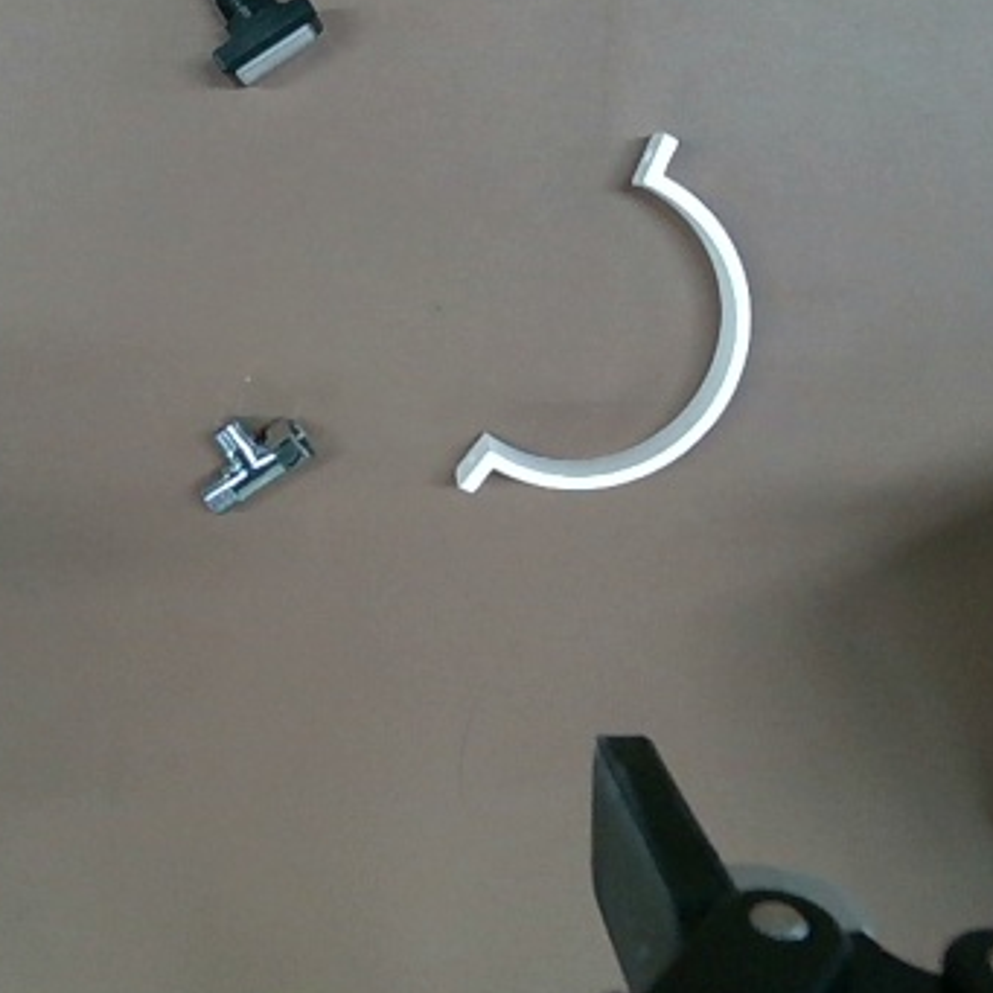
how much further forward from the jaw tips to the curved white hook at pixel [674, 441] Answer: About 0.384m along the axis.
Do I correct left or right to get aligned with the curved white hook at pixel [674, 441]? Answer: Should be right.
